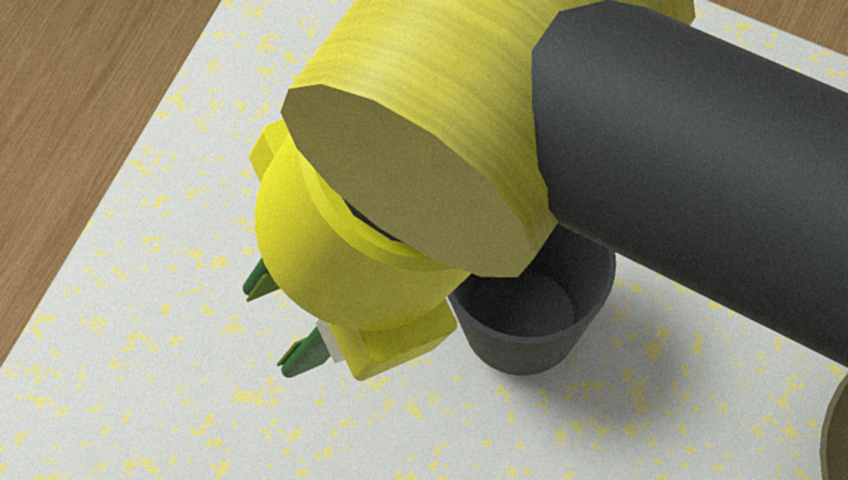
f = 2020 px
Q1. What's the camera depth reading for the spot at pixel column 560, row 305? Answer in centimeters. No need to be exact. Answer in a sentence.
A1. The depth is 102 centimeters.

Q2. How far apart, point to point, are the spot at pixel column 573, row 253 and the spot at pixel column 560, row 305? Answer in centimeters. No need to be exact. Tell me briefly.
A2. ~4 centimeters

Q3. The spot at pixel column 117, row 362 from the spot at pixel column 362, row 164, distance? Answer in centimeters. No need to be exact. Tell me briefly.
A3. Looks like 50 centimeters.

Q4. Need to know the nearer one: the spot at pixel column 573, row 253 or the spot at pixel column 558, row 147. Answer in a sentence.
A4. Pretty sure it's the spot at pixel column 558, row 147.

Q5. What's the distance to the spot at pixel column 362, row 164 from the camera position? Answer in centimeters. No need to be exact. Tell me briefly.
A5. Depth: 53 centimeters.

Q6. Give an estimate of the distance between the spot at pixel column 546, row 309 and the spot at pixel column 690, row 304. Answer in centimeters. No need to be exact. Tell me briefly.
A6. Somewhere around 7 centimeters.

Q7. How far away does the spot at pixel column 546, row 309 sit from the point where this was shot? Answer in centimeters. No need to be exact. Tell me briefly.
A7. Estimated at 101 centimeters.

